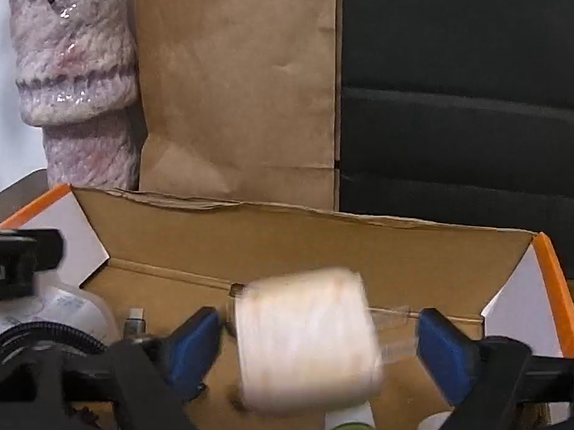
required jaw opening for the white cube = 39 mm
